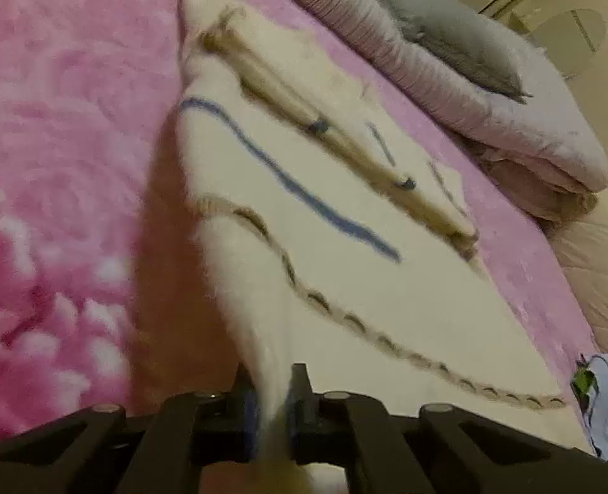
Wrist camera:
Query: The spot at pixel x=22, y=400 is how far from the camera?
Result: 138mm
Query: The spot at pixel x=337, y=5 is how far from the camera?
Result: 808mm
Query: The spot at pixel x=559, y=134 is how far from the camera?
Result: 1100mm
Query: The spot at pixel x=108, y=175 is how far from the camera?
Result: 233mm
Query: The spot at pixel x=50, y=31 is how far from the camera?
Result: 266mm
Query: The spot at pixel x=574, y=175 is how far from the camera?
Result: 1194mm
